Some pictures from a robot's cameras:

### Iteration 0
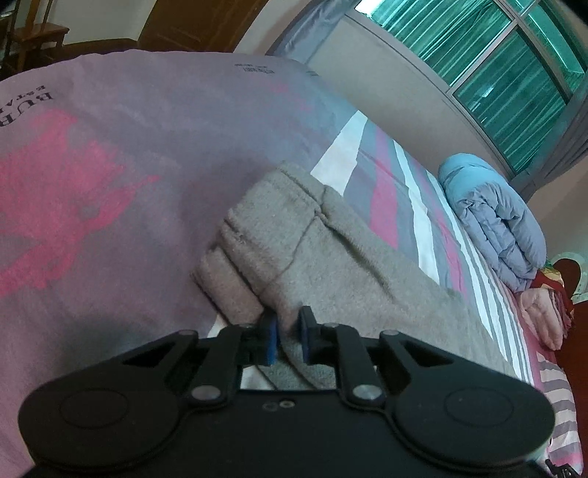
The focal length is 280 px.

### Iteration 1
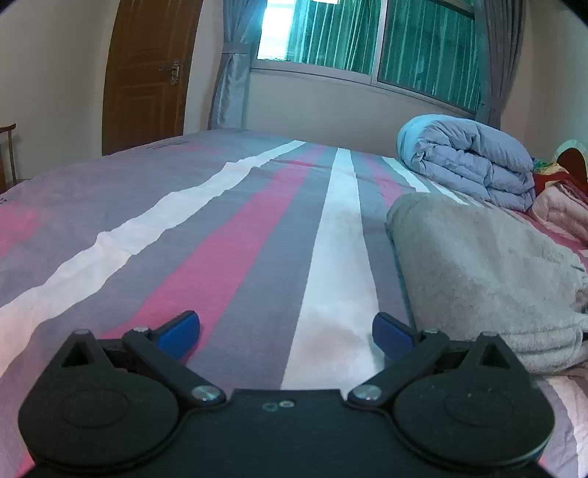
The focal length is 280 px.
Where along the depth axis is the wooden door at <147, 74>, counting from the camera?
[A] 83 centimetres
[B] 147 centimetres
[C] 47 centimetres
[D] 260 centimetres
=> B
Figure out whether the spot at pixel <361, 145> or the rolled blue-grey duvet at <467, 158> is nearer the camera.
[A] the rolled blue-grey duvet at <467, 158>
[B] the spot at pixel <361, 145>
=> A
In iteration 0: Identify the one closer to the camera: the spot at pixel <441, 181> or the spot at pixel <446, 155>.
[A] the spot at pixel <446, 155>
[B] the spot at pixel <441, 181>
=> B
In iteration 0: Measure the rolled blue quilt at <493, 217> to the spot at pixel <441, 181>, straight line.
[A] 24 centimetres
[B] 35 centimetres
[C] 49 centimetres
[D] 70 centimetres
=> B
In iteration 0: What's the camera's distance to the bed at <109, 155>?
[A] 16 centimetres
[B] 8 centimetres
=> A
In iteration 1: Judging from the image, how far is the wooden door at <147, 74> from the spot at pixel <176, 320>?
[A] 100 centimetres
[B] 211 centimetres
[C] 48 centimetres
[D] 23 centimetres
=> B
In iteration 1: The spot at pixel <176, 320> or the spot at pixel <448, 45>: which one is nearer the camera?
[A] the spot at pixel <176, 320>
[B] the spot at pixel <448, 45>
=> A
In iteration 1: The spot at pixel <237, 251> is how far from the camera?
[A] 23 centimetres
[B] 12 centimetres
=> A
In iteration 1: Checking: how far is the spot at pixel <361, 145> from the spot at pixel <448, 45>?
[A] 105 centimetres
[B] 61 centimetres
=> A
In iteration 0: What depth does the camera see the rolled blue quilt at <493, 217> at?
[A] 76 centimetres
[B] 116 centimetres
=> A
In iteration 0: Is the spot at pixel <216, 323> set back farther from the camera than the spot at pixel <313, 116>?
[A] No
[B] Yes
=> A
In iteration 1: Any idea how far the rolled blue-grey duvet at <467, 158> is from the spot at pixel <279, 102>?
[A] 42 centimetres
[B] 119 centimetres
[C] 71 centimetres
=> B
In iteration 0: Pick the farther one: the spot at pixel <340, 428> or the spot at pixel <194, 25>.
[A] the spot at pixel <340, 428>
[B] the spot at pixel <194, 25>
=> B
